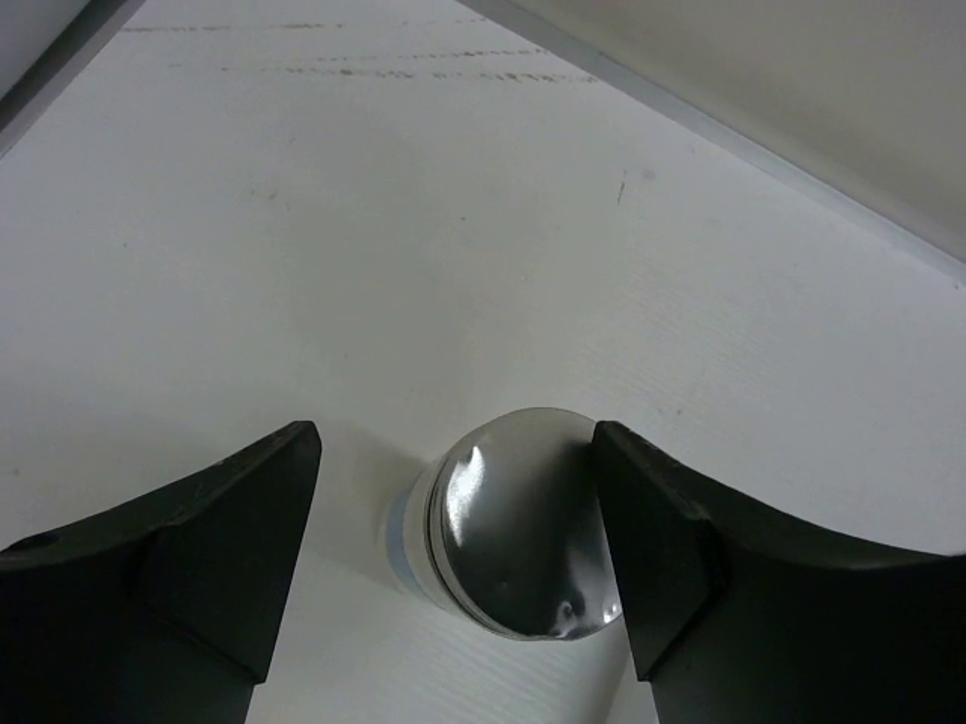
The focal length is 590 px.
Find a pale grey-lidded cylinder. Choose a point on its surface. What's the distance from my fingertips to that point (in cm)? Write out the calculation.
Where the fingertips would meet: pixel (453, 436), depth: about 14.9 cm
Pale grey-lidded cylinder: pixel (494, 536), depth: about 13.9 cm
Ahead = object depth - fingertip depth = 13.9 - 14.9 = -1.0 cm
Right of the fingertips: about 1.0 cm
Down from the fingertips: about 2.3 cm
Distance = sqrt(ahead^2 + right^2 + down^2) = sqrt((-1.0)^2 + 1.0^2 + 2.3^2) = 2.7 cm
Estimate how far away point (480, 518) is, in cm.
14.0
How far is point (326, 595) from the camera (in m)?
0.271
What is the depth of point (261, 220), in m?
0.309
